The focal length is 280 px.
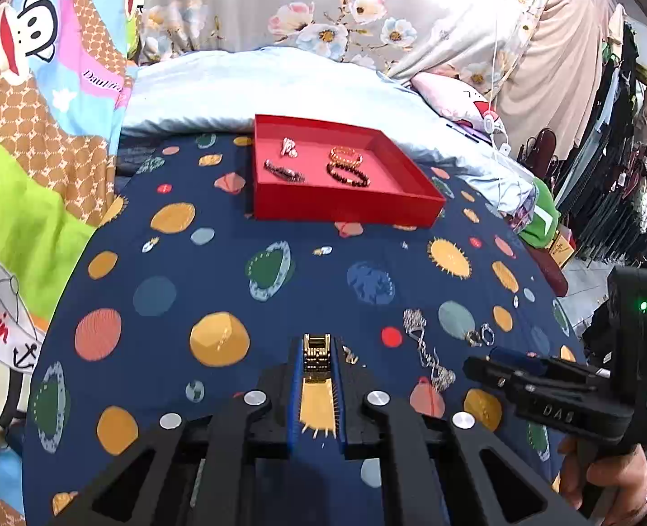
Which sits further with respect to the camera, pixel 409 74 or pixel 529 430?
pixel 409 74

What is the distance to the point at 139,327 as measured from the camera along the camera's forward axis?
18.2 centimetres

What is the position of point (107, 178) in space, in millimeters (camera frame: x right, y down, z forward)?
(-326, -132, 314)

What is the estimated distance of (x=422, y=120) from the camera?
75.8 centimetres

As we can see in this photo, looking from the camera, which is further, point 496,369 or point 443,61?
point 443,61

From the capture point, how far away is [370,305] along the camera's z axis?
255mm

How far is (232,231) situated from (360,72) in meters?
1.141

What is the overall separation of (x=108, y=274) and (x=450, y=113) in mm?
1189

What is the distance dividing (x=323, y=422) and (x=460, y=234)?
33.7 cm

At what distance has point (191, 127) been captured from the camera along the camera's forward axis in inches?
16.05

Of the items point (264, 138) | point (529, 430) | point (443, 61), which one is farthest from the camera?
point (443, 61)

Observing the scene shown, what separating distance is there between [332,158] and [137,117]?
0.366 m

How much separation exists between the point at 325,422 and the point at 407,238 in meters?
0.243

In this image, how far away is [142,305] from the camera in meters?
0.195

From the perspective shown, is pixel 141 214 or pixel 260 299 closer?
pixel 260 299

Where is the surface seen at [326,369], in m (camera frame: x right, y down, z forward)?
(0.002, 0.047, 0.116)

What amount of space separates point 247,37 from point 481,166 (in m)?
1.041

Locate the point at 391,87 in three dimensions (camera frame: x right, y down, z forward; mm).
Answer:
(314, -806, 1065)

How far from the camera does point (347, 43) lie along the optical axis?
3.126 ft

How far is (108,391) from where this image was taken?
139 mm

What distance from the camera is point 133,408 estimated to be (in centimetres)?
13.9

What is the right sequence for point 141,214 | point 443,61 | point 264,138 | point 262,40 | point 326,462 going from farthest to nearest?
point 443,61 → point 262,40 → point 264,138 → point 141,214 → point 326,462

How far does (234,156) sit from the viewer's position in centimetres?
39.1
